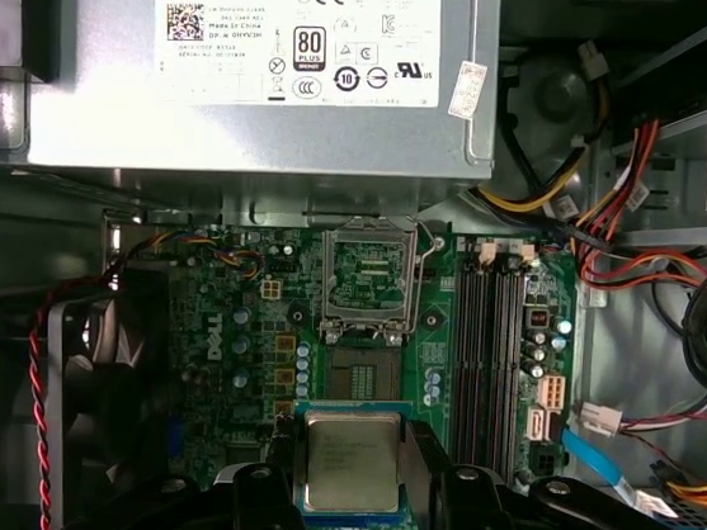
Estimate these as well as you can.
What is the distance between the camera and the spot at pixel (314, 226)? The depth is 0.285 metres.
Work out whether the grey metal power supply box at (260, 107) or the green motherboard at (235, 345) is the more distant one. It would be the green motherboard.
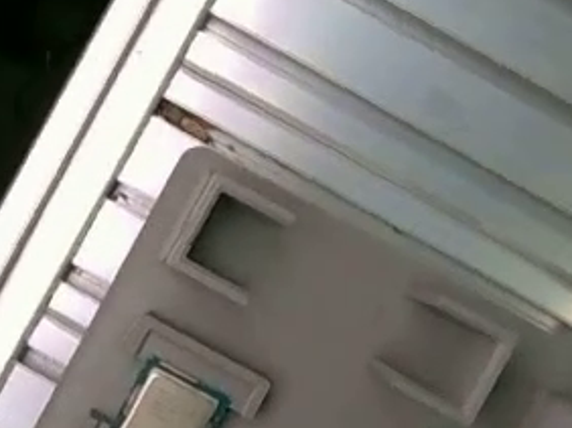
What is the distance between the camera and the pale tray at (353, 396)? The depth is 0.340 metres.
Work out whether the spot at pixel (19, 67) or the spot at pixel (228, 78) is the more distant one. It would be the spot at pixel (19, 67).
